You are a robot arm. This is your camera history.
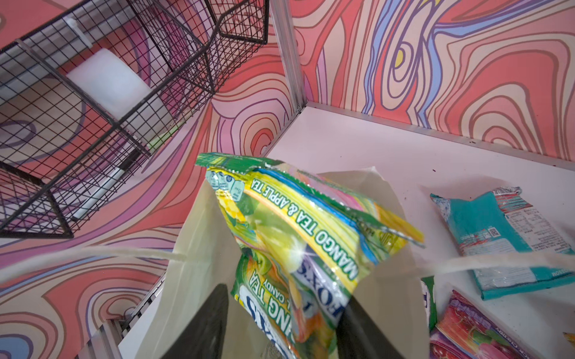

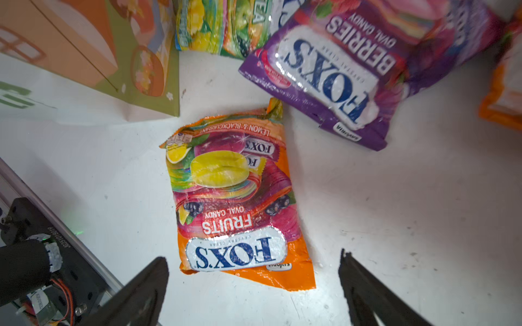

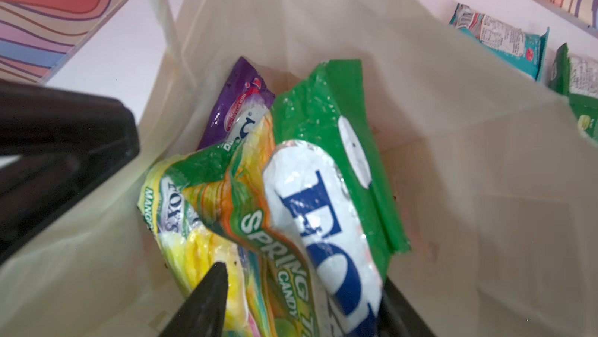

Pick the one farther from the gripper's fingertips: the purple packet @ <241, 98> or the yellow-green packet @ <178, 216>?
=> The purple packet.
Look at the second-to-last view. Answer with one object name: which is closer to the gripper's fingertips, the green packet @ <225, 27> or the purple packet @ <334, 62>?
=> The purple packet.
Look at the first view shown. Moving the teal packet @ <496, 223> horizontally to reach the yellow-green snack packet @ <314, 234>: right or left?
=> Left.
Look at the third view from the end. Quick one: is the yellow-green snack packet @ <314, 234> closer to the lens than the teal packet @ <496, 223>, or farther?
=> Closer.
